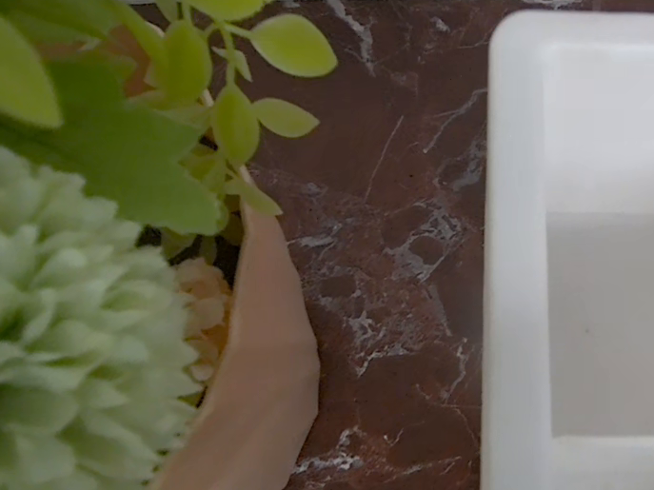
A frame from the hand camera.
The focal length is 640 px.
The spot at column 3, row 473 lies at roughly 9.3 cm from the camera.
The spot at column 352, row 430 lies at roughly 35.6 cm from the camera.
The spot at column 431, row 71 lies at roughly 42.4 cm from the camera.
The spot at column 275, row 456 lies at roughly 28.5 cm from the camera.
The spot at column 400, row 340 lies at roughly 36.7 cm from the camera.
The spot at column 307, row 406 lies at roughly 32.5 cm from the camera.
